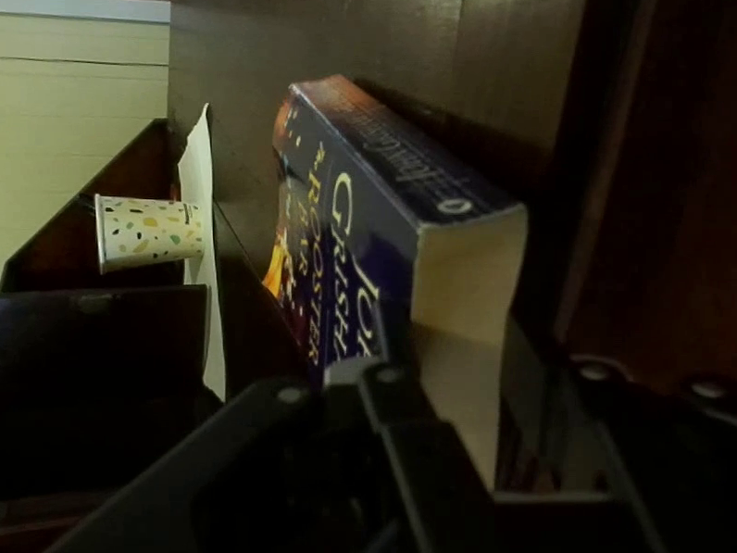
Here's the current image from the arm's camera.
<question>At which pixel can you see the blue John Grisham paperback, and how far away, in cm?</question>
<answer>382,233, 17.8 centimeters</answer>
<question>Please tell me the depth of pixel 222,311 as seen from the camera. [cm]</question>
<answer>66.5</answer>
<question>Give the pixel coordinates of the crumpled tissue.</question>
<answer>Not in this picture.</answer>
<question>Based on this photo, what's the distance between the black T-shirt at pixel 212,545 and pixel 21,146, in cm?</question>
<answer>Not found.</answer>
